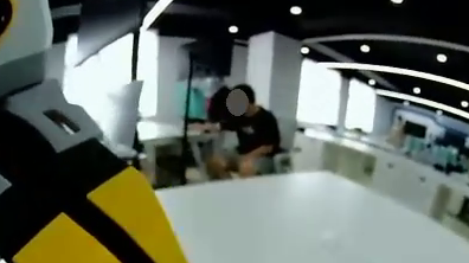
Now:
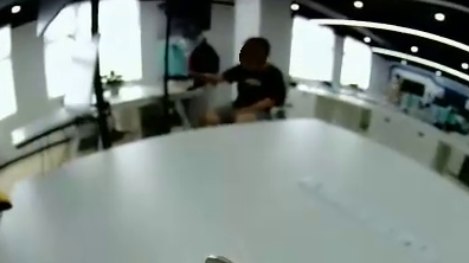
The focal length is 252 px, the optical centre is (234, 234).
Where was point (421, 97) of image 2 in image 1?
[422, 139]
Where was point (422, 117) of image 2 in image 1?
[423, 160]
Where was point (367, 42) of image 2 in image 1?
[372, 84]
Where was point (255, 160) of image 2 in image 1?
[283, 215]
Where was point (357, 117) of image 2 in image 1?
[361, 162]
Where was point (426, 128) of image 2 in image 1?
[428, 172]
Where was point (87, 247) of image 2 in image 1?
out of view
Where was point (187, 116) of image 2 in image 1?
[202, 159]
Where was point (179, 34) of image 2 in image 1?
[200, 78]
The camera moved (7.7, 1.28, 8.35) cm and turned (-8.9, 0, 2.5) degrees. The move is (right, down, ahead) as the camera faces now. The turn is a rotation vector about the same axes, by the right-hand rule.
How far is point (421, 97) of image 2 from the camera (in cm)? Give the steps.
Match in image 1: (422, 139)
Lens distortion: too large to triangulate
Depth ≈ 311.1 cm
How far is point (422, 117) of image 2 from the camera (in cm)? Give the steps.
Match in image 1: (423, 160)
Lens distortion: too large to triangulate
Depth ≈ 328.7 cm
